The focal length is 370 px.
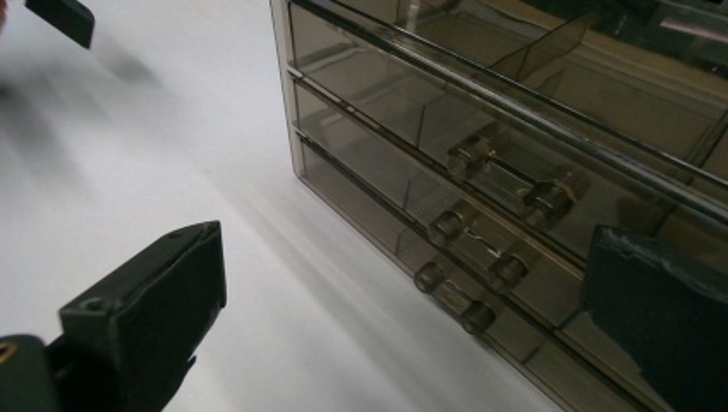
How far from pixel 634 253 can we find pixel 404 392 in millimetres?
106

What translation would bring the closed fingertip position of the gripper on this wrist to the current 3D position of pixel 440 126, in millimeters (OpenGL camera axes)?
(17, 33, -11)

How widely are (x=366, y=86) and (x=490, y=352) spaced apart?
12.1 cm

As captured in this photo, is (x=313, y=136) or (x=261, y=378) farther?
(x=313, y=136)

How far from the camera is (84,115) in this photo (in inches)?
10.25

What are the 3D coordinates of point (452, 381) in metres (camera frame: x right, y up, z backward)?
(0.036, -0.071, -0.150)

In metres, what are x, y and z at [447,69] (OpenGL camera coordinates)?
(0.025, 0.041, -0.111)

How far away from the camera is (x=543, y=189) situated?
0.330ft

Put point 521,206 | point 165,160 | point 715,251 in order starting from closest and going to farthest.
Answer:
point 715,251 < point 521,206 < point 165,160

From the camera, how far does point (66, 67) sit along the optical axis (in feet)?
0.984

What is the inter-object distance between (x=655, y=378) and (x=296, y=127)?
0.168 metres

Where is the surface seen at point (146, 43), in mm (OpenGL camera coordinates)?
(-192, 143, -328)

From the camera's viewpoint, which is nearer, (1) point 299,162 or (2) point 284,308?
(2) point 284,308

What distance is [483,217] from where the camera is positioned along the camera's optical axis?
126mm

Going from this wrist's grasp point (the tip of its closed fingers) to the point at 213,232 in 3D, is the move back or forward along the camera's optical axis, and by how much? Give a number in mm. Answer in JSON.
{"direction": "back", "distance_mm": 29}

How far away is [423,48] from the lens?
0.118m

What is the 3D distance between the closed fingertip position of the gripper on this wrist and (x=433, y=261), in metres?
0.054

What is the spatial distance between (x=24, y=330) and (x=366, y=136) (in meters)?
0.171

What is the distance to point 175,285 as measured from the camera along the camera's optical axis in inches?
2.69

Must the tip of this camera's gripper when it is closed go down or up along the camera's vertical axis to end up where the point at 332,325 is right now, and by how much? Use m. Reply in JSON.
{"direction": "down", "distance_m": 0.046}

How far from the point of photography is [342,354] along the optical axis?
0.157 meters

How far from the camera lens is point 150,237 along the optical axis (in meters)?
0.195

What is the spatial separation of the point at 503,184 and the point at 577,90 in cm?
13.1

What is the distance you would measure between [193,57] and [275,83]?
0.085 m

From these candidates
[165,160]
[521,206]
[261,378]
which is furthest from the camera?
[165,160]

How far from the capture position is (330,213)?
0.205 m

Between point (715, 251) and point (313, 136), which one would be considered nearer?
point (715, 251)
